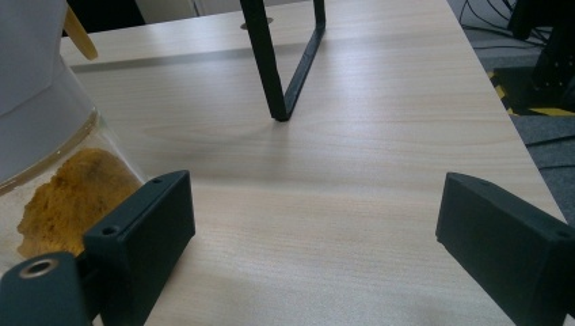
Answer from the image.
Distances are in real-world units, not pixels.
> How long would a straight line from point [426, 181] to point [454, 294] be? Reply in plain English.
Straight-line distance, point [426, 181] to point [454, 294]: 4.7 centimeters.
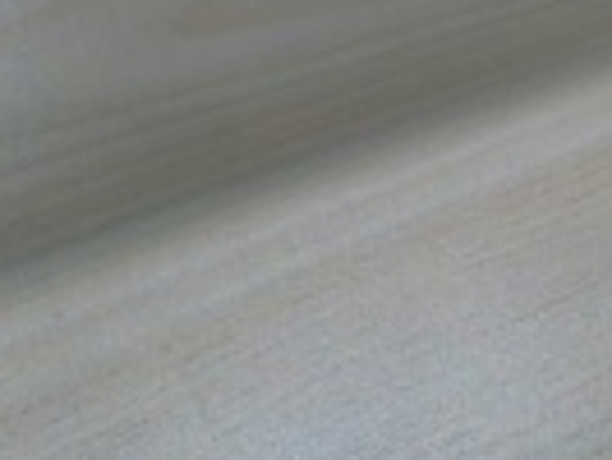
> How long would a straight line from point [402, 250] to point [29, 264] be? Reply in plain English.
Straight-line distance, point [402, 250] to point [29, 264]: 4.3 centimeters.
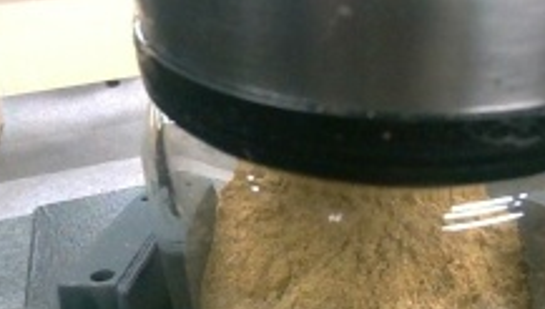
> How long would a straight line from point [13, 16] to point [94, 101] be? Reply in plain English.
Straight-line distance, point [13, 16] to point [94, 101]: 69.6 centimeters.
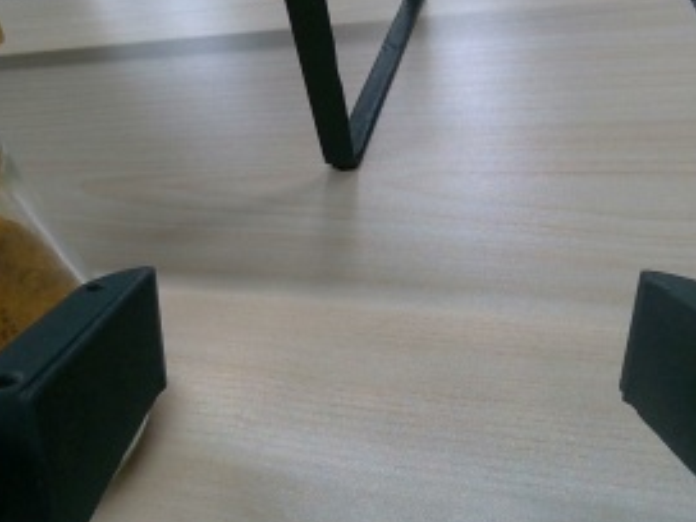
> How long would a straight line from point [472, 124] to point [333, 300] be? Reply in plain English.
Straight-line distance, point [472, 124] to point [333, 300]: 8.3 centimeters.
